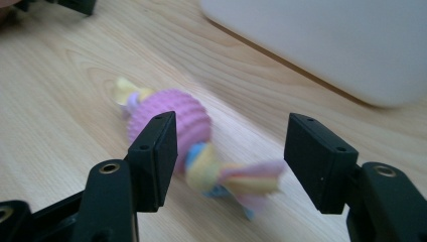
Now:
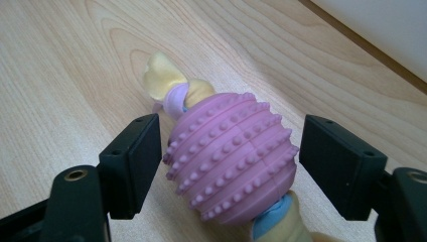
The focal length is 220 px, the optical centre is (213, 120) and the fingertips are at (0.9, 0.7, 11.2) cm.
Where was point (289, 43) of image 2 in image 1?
[217, 60]
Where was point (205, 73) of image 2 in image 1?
[159, 88]
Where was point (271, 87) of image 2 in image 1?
[205, 90]
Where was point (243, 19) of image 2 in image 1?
[183, 48]
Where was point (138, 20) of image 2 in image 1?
[107, 60]
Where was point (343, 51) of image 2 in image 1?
[255, 60]
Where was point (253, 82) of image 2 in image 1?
[193, 89]
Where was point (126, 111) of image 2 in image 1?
[103, 121]
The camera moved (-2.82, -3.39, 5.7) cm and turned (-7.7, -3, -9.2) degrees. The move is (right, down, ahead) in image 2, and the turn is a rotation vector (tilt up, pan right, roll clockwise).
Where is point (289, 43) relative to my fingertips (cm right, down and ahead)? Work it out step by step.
Match in image 1: (217, 60)
Lens distortion: small
Without the rotation = (217, 60) rotated by (7.7, 3, 9.2) degrees = (241, 29)
Parallax in x = 241 - 289 = -48 px
Pixels from centre = 241 - 213 = 28 px
Depth = (focal length * move right - pixels from centre * move ahead) / parallax = (220 * (-2.82) - 28 * 5.7) / (-48) = (-620.4 - 159.6) / (-48) = -780 / (-48) = 16.2 cm
Right of the camera = (x - centre x) * depth / focal length = (289 - 213) * 16.2 / 220 = 5.6 cm
Down from the camera = (y - centre y) * depth / focal length = (43 - 120) * 16.2 / 220 = -5.7 cm
Offset = (right, down, depth) - fingertips = (5.6, -5.7, 16.2) - (0.9, 0.7, 11.2) = (4.7, -6.4, 5.0) cm
Between the fingers? no
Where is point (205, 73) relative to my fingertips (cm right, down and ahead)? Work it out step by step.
Match in image 1: (159, 88)
Lens distortion: small
Without the rotation = (159, 88) rotated by (7.7, 3, 9.2) degrees = (178, 50)
Parallax in x = 178 - 205 = -27 px
Pixels from centre = 178 - 213 = -35 px
Depth = (focal length * move right - pixels from centre * move ahead) / parallax = (220 * (-2.82) - (-35) * 5.7) / (-27) = (-620.4 - (-199.5)) / (-27) = -420.9 / (-27) = 15.6 cm
Right of the camera = (x - centre x) * depth / focal length = (205 - 213) * 15.6 / 220 = -0.6 cm
Down from the camera = (y - centre y) * depth / focal length = (73 - 120) * 15.6 / 220 = -3.3 cm
Offset = (right, down, depth) - fingertips = (-0.6, -3.3, 15.6) - (0.9, 0.7, 11.2) = (-1.5, -4.0, 4.4) cm
Between the fingers? no
